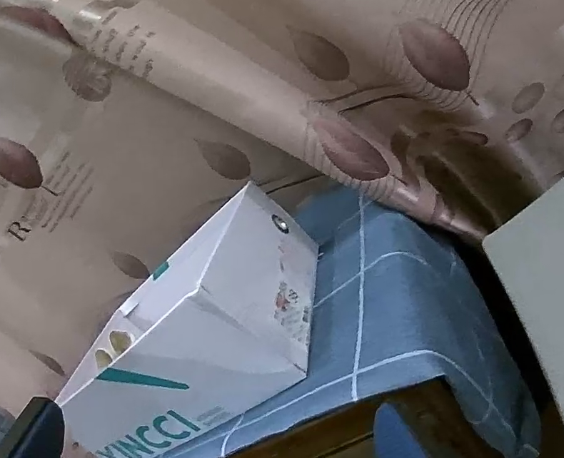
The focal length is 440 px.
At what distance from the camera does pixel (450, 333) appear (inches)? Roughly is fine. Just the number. 11
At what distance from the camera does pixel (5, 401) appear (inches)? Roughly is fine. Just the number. 33
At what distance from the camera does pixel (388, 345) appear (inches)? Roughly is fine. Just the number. 11
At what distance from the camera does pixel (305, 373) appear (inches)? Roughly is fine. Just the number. 13
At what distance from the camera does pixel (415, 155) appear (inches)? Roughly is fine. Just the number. 21
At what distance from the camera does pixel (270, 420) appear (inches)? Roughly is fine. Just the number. 12
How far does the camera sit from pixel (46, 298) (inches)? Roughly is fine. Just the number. 31
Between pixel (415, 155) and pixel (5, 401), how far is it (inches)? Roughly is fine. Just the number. 40
